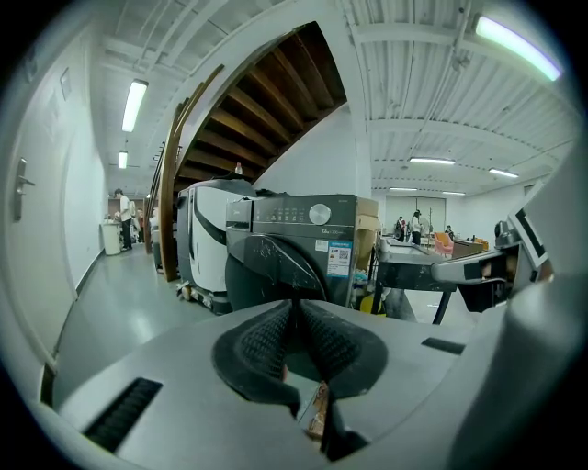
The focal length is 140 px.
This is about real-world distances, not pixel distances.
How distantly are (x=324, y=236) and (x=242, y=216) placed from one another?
0.38m

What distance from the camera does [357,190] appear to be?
6.023ft

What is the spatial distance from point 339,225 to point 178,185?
7.030 feet

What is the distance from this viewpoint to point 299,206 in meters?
0.47

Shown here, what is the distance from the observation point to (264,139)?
179.7cm

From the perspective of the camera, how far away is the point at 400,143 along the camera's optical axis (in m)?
2.51

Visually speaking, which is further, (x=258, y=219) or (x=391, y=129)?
(x=391, y=129)

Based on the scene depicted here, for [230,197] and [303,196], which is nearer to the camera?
[303,196]

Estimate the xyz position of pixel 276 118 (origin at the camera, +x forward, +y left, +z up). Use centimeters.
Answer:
(159.4, 25.9, 159.4)

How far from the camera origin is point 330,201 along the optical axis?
1.387 ft

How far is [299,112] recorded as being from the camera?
164.9cm

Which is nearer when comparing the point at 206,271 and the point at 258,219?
the point at 258,219

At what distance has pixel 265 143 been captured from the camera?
1849 mm

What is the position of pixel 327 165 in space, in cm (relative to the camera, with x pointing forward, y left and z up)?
(188.7, -47.7, 99.8)

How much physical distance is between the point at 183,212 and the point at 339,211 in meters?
1.25

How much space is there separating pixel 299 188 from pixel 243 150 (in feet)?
3.31

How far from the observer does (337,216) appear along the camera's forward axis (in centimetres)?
41.5
